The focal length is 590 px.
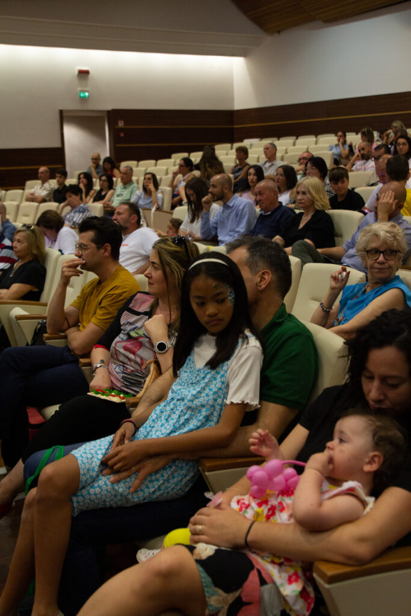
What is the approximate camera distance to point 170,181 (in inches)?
362

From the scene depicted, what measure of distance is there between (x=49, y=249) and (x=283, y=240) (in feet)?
5.61

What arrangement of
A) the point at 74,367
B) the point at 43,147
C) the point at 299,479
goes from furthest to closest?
the point at 43,147 > the point at 74,367 > the point at 299,479

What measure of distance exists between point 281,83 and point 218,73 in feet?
6.97

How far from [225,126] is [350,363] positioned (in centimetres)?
1479

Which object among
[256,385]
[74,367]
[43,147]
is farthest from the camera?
[43,147]

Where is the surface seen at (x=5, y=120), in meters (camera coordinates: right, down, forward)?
(-4.39, -4.14, 12.87)

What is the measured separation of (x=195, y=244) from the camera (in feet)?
8.07

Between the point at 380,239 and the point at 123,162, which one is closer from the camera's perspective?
the point at 380,239

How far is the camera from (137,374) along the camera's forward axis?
2365 mm

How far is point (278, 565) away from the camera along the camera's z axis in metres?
1.31

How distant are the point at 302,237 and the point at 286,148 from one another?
7095mm

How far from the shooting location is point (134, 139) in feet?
46.5

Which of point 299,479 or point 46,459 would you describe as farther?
point 46,459

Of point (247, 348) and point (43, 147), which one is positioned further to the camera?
point (43, 147)

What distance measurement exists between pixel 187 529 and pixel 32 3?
480 inches

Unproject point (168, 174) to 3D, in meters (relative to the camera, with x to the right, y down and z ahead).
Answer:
(-0.67, -2.43, 10.66)

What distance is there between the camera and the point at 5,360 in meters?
2.60

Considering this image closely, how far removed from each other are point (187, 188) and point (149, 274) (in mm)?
3306

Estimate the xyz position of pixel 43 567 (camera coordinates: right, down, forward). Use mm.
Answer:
(-440, 703, 1584)

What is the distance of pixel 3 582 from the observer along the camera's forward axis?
6.52 feet

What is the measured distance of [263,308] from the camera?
1.86m

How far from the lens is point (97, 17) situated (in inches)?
472
